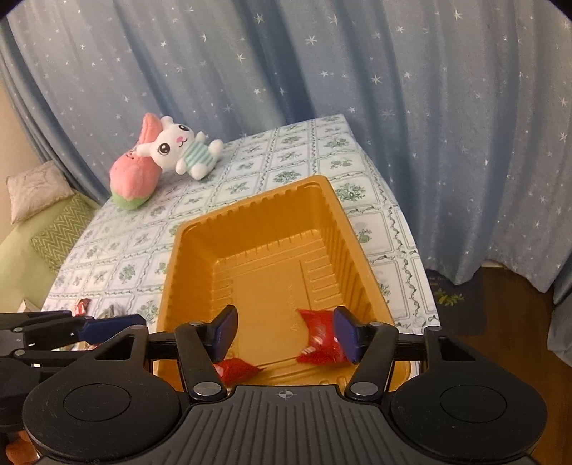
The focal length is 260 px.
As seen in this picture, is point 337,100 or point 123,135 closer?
point 337,100

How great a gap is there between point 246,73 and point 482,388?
0.731m

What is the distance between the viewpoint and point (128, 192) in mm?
517

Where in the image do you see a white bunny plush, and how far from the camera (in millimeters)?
[182,150], 549 millimeters

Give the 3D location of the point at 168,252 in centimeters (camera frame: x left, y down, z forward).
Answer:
(20.0, 0.8, 43.3)

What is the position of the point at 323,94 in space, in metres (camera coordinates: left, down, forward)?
(-0.106, -0.423, 0.651)

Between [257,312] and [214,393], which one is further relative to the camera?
[257,312]

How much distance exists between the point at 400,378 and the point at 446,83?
69.7 centimetres

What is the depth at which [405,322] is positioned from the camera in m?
0.234

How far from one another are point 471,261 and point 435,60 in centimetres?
73.5

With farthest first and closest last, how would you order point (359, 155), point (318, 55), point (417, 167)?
point (417, 167)
point (318, 55)
point (359, 155)

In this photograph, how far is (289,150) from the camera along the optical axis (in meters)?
0.560

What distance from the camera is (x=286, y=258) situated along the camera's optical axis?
1.125 feet

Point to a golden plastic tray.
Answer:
(262, 286)

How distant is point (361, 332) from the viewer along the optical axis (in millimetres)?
96

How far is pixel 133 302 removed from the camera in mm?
377

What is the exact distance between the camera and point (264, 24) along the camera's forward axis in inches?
21.50

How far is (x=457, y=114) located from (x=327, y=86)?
1.187ft

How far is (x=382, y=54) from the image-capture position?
533 millimetres
